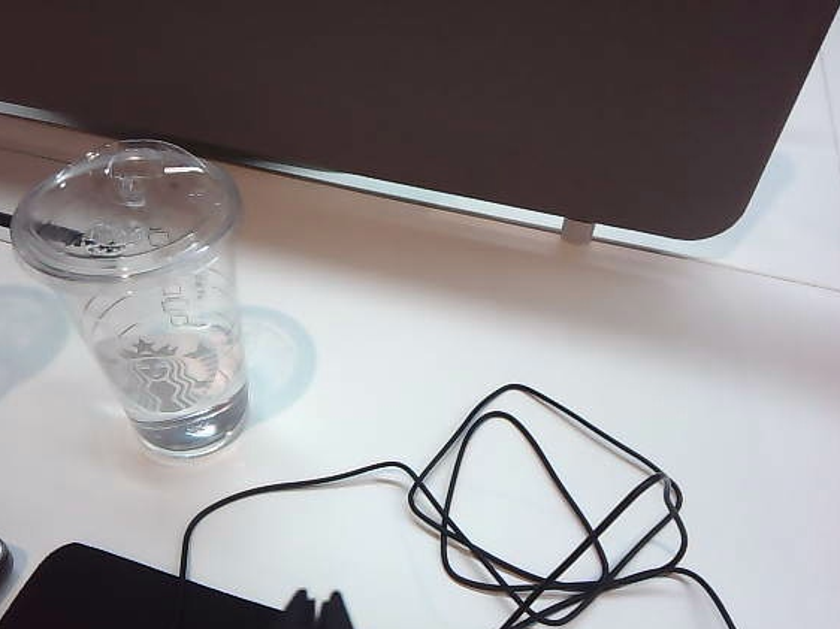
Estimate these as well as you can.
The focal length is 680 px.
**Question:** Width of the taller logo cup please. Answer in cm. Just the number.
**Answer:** 8.0

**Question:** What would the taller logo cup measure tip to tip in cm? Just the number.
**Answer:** 14.8

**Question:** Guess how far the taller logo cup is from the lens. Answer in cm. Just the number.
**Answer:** 28.7

